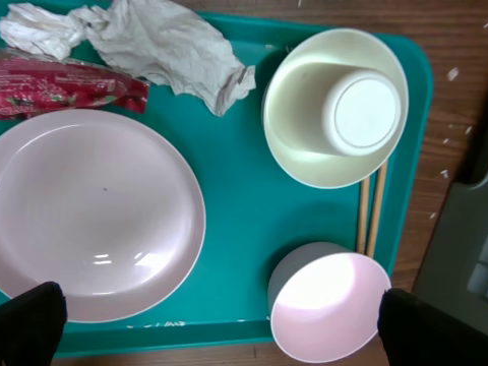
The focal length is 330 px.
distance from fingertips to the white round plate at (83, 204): 0.217 metres.
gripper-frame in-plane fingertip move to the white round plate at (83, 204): Left: 0.117 metres and down: 0.066 metres.
